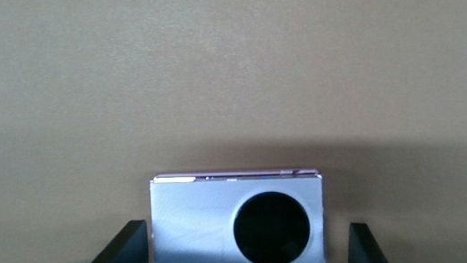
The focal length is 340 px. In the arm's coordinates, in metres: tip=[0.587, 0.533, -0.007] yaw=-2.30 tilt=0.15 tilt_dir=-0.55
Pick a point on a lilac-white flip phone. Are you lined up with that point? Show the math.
Lilac-white flip phone: pixel (236, 247)
Where the gripper would land: (251, 231)
Gap right in the image ≈ -0.003 m
Gap up in the image ≈ 0.004 m
Image right, in the arm's axes = (cos(yaw), sin(yaw)) = (cos(-2.30), sin(-2.30)) = (-0.666, -0.746)
Image up, in the arm's axes = (-sin(yaw), cos(yaw)) = (0.746, -0.666)
Move = gap right × image right + gap up × image up = -0.003 × (-0.666, -0.746) + 0.004 × (0.746, -0.666) = (0.005, 0.000) m
Target = tip + move = (0.587, 0.533) + (0.005, 0.000) = (0.592, 0.533) m
Distance to move = √(0.005² + 0.000²) = 0.005 m
Lined up (within 0.02 m)? 0.005 < 0.02, so yes
